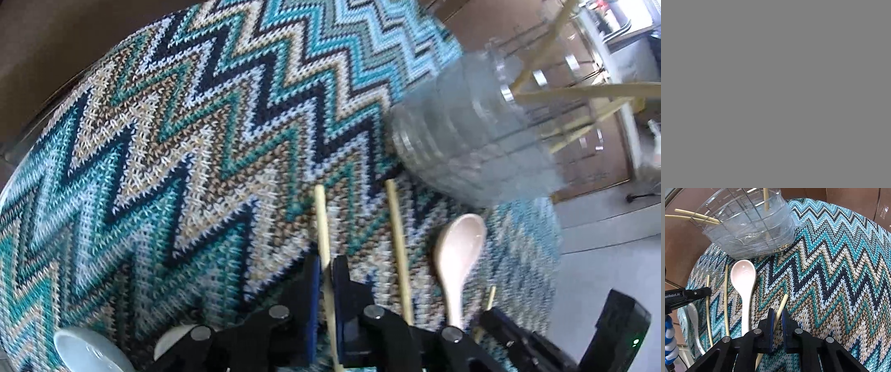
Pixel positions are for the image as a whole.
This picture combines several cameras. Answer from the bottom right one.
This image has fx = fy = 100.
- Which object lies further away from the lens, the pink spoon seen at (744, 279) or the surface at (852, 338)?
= pink spoon seen at (744, 279)
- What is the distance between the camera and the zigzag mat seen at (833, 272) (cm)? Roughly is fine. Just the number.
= 13
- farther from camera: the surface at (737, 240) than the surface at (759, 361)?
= Yep.
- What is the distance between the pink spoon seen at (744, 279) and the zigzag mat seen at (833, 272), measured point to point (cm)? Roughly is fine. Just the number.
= 13
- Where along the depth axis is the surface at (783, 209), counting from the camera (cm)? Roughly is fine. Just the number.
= 11
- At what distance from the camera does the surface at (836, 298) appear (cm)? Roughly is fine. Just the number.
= 11
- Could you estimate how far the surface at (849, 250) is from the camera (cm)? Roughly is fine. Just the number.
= 13
